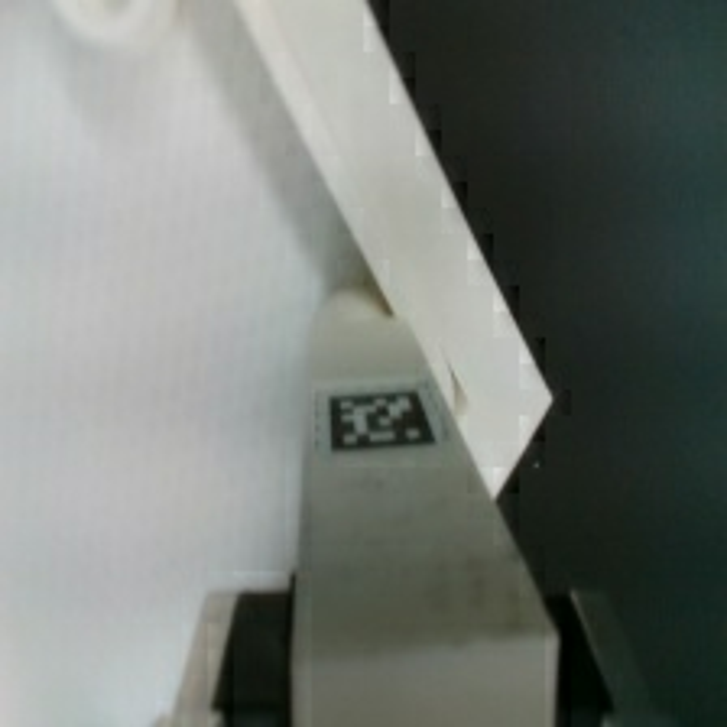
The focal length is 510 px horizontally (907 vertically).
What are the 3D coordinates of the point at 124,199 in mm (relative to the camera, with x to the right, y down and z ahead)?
(-80, -29, 170)

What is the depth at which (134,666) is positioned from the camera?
19.4 centimetres

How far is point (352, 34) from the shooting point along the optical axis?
147 mm

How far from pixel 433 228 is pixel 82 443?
12.8 centimetres

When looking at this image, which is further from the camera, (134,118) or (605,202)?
(605,202)

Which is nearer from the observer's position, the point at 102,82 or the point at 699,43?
the point at 102,82

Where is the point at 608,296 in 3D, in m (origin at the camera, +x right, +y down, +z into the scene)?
(0.091, -0.013, 0.195)

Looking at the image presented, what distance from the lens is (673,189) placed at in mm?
192

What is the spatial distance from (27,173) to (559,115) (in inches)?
7.05

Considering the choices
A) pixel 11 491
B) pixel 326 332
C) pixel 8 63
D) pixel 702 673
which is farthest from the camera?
pixel 702 673

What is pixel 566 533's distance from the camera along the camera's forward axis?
0.208 m

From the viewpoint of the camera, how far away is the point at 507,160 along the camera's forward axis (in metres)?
0.183

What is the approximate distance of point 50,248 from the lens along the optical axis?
0.169 meters

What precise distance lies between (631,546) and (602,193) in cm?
8.4

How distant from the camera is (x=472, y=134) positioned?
7.11 inches

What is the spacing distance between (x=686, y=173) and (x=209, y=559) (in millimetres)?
195

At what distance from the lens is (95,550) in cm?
18.6

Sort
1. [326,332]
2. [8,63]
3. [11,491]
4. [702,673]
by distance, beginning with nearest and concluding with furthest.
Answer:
[326,332] < [8,63] < [11,491] < [702,673]

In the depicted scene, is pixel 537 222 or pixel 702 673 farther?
pixel 702 673

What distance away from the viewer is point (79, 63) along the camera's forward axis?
162 mm

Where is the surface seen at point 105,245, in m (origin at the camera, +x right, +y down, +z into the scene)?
(-0.087, -0.021, 0.171)

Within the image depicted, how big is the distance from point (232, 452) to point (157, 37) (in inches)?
3.21

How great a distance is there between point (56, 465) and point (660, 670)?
0.245 meters
